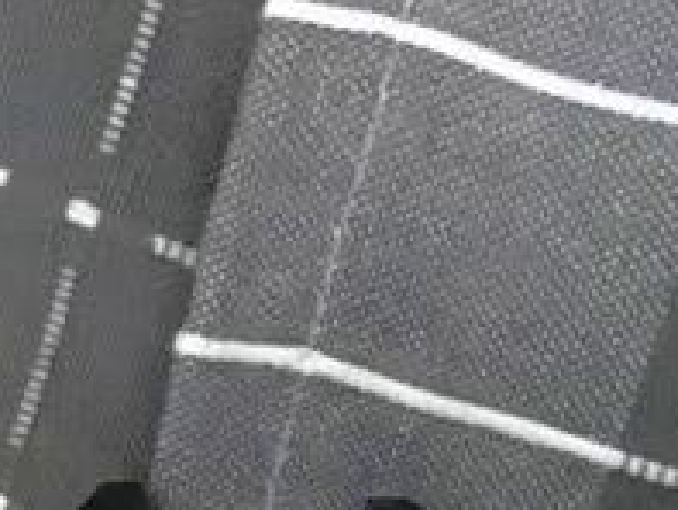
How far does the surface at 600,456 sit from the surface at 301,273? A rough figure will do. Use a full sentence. From the surface at 301,273 to the surface at 600,456 it is 3 cm.
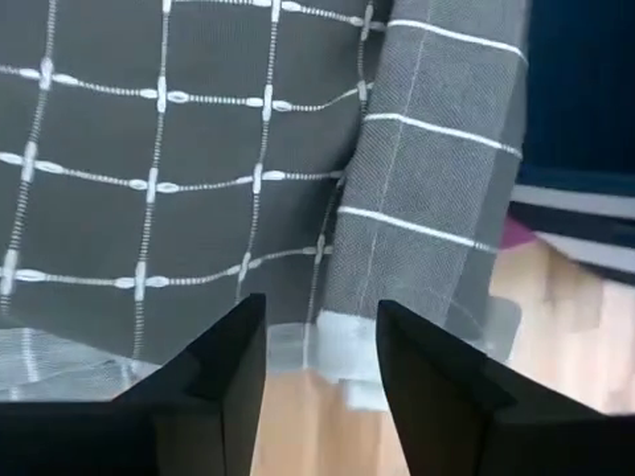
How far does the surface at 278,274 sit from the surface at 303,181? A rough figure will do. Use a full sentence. From the surface at 303,181 to the surface at 278,274 it is 4 cm.
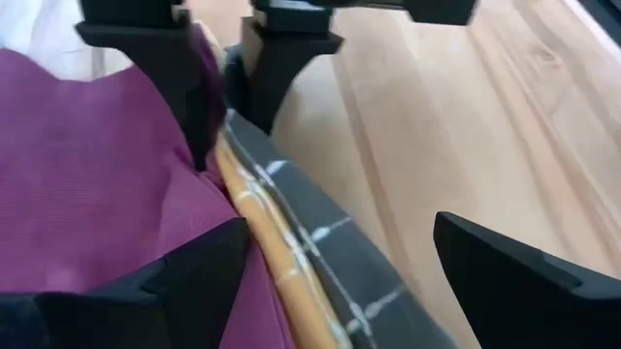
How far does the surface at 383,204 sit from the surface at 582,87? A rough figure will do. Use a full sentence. From the surface at 582,87 to the surface at 383,204 it is 12 cm.
